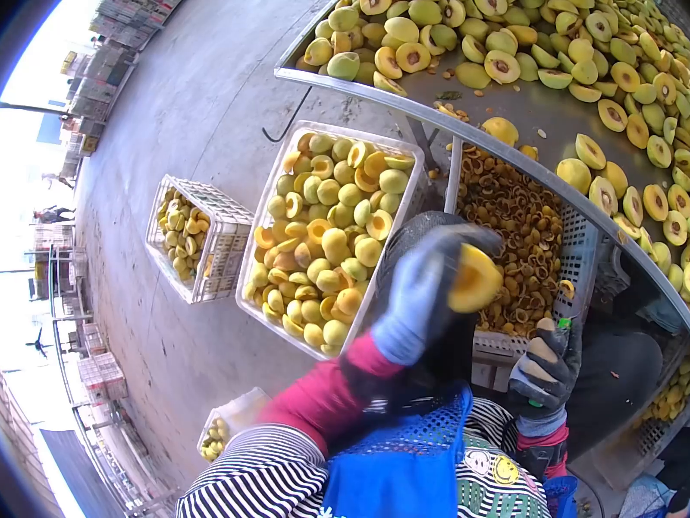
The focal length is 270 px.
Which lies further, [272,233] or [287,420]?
[272,233]

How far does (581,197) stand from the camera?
0.766ft

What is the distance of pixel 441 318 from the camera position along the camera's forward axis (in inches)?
8.61

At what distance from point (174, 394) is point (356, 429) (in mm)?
1821

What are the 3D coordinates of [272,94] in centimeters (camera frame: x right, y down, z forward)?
(-34.0, -72.8, 98.5)

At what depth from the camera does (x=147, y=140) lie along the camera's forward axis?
1.535m

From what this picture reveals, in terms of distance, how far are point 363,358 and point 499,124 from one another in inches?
14.13

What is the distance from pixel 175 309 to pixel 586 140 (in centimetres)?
178.8

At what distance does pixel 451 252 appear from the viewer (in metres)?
0.196

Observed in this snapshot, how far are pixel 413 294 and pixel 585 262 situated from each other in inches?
18.33

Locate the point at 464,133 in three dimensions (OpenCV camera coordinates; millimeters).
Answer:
(153, -167, 294)

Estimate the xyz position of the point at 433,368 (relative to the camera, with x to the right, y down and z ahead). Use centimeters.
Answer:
(10.1, 12.8, 27.6)

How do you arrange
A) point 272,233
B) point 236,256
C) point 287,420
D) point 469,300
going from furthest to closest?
point 236,256, point 272,233, point 287,420, point 469,300

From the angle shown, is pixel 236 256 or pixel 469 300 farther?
pixel 236 256

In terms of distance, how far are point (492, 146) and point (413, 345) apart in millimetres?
265

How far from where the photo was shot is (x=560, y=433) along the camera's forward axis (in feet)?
0.632

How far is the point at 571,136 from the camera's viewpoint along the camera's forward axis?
10.77 inches

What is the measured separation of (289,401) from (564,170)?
1.578 ft

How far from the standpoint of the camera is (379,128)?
79.8 cm

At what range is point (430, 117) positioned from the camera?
31.3 cm

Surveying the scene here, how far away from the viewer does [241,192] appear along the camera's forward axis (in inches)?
42.03

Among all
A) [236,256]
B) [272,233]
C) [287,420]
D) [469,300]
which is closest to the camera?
[469,300]
